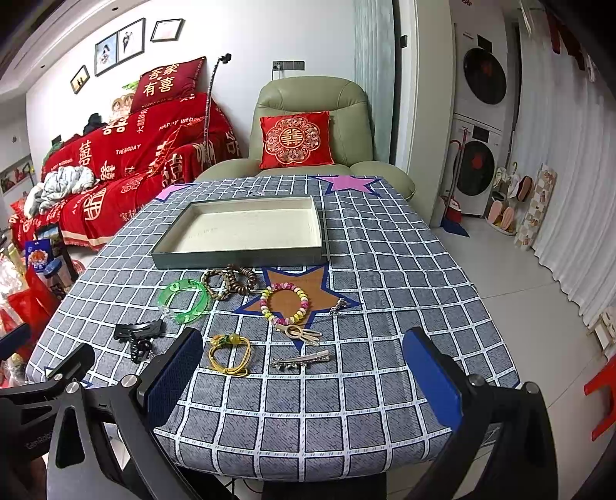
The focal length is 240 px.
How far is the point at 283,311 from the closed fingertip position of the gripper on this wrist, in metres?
0.172

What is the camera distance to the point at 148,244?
0.433 m

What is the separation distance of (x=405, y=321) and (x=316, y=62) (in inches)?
80.98

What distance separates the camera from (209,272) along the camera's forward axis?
1.141ft

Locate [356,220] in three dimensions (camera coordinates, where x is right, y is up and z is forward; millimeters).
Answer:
(116, 90, 485)

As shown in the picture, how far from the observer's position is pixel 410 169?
125.5 centimetres

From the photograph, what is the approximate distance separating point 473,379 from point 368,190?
651 mm

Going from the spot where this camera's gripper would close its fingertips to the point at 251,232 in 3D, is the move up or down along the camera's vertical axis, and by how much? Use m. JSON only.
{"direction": "up", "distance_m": 0.094}

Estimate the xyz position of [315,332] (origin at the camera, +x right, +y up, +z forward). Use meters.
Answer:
(0.017, -0.082, 0.272)

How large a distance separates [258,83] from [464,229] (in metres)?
2.055

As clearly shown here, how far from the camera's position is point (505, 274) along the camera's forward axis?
46.33 inches

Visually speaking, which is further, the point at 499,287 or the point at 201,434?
the point at 499,287

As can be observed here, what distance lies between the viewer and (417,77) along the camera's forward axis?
2.934 feet

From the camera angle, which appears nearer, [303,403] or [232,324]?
[303,403]

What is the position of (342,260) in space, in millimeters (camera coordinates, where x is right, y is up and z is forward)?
(66, 3, 377)

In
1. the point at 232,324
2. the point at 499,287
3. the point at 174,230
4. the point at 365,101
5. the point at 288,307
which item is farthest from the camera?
the point at 365,101

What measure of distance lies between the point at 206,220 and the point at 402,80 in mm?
1433

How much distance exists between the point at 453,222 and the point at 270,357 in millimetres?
1780

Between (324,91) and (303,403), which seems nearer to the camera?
(303,403)

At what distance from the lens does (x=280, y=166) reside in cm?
120.2

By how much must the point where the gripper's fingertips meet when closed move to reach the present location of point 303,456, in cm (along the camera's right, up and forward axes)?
(0.1, -13.3, 2.7)

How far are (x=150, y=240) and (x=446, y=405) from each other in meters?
0.551

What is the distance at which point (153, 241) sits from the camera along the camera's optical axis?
43.9cm

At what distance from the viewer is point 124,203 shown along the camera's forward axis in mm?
1116

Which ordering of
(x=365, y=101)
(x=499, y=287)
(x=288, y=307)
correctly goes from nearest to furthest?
1. (x=288, y=307)
2. (x=499, y=287)
3. (x=365, y=101)

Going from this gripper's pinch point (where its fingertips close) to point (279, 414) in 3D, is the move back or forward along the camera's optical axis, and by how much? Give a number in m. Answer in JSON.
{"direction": "forward", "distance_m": 0.065}

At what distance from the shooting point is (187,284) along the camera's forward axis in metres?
0.335
